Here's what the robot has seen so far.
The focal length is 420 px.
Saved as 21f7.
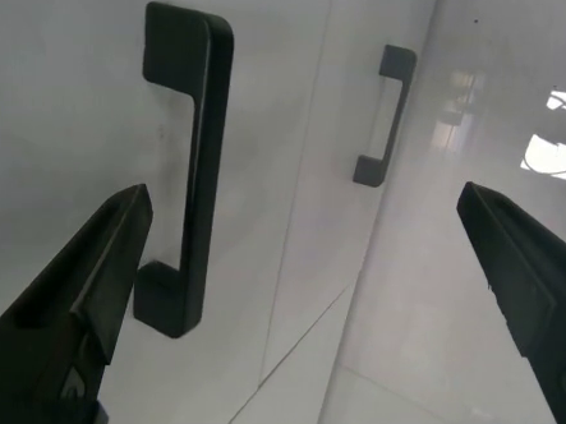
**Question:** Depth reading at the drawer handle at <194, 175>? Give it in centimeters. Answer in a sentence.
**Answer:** The depth is 11.7cm.

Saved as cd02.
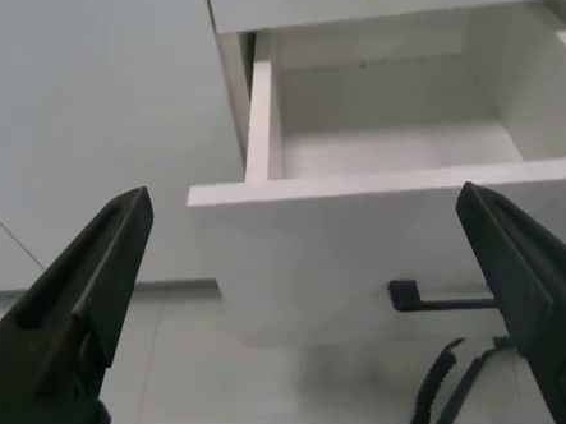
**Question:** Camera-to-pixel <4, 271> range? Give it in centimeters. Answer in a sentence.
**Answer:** It's roughly 66.8cm from the lens.

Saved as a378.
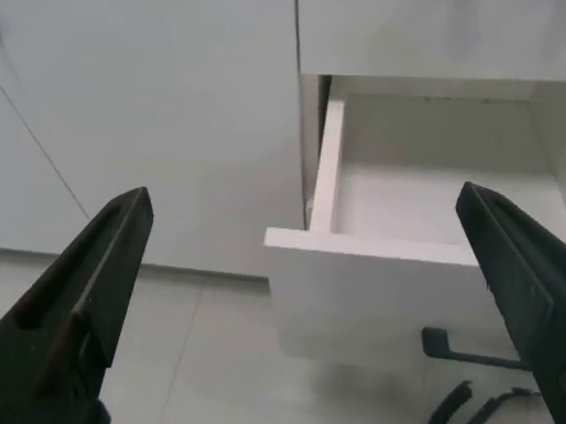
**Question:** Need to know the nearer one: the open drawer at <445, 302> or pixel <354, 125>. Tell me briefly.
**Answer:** The open drawer at <445, 302>, by the look of it.

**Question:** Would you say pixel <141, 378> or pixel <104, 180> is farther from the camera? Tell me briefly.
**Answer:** Pixel <141, 378>.

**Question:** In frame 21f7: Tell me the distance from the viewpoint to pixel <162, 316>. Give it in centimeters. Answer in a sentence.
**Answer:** It's about 13.9cm away.

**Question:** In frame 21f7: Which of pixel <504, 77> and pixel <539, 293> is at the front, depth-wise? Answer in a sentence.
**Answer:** Pixel <539, 293> is closer to the camera.

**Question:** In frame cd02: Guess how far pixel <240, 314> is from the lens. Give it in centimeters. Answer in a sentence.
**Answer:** It's about 32.3cm away.

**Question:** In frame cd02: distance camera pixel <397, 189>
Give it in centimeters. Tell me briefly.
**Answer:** 22.7cm.

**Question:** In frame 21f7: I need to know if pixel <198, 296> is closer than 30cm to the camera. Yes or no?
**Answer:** Yes

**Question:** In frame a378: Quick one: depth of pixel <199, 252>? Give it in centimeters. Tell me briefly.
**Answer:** 72.1cm.

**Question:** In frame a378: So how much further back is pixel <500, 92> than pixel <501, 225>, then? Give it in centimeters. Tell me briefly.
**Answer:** Looks like 54.4cm.

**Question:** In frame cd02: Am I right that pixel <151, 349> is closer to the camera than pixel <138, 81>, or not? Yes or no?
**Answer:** No

